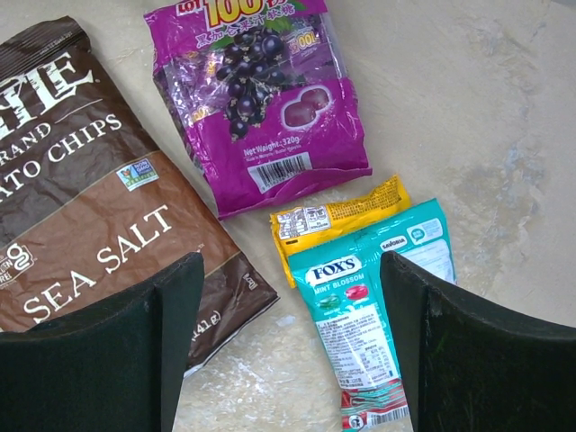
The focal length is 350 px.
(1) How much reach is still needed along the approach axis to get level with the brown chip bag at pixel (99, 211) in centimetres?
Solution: About 8.0 centimeters
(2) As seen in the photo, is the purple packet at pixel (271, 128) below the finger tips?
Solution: No
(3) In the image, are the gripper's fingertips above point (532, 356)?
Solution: Yes
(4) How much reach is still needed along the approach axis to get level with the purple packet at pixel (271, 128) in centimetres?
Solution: About 13.2 centimeters
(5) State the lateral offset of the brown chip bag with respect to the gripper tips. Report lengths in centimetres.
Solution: Left 13.7 centimeters
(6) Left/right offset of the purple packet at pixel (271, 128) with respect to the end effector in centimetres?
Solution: Left 1.5 centimeters
